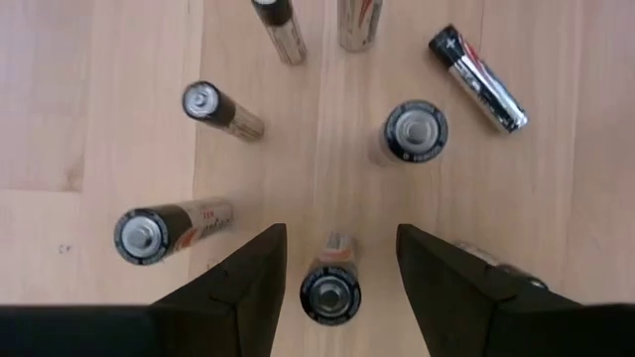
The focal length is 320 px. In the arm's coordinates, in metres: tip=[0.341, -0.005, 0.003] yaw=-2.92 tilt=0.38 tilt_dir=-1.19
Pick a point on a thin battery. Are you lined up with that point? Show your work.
Thin battery: at (285, 20)
Going straight down, the gripper lands at: (349, 237)
Offset right in the image ≈ -0.019 m
Offset up in the image ≈ 0.065 m
Image right, in the arm's axes = (cos(yaw), sin(yaw)) = (cos(-2.92), sin(-2.92)) = (-0.976, -0.220)
Image up, in the arm's axes = (-sin(yaw), cos(yaw)) = (0.220, -0.976)
Move = offset right · image right + offset up · image up = -0.019 · (-0.976, -0.220) + 0.065 · (0.220, -0.976) = (0.033, -0.059) m
Target = tip + move = (0.341, -0.005) + (0.033, -0.059) = (0.374, -0.064) m
Length of the move = √(0.033² + (-0.059)²) = 0.068 m
Lined up (within 0.02 m)? 0.068 ≥ 0.02, so no
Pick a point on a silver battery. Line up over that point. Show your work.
Silver battery: at (360, 36)
Going straight down, the gripper lands at: (349, 237)
Offset right in the image ≈ 0.003 m
Offset up in the image ≈ 0.069 m
Image right, in the arm's axes = (cos(yaw), sin(yaw)) = (cos(-2.92), sin(-2.92)) = (-0.976, -0.220)
Image up, in the arm's axes = (-sin(yaw), cos(yaw)) = (0.220, -0.976)
Move = offset right · image right + offset up · image up = 0.003 · (-0.976, -0.220) + 0.069 · (0.220, -0.976) = (0.012, -0.068) m
Target = tip + move = (0.341, -0.005) + (0.012, -0.068) = (0.353, -0.073) m
Length of the move = √(0.012² + (-0.068)²) = 0.069 m
Already lined up (within 0.02 m)? 0.069 ≥ 0.02, so no
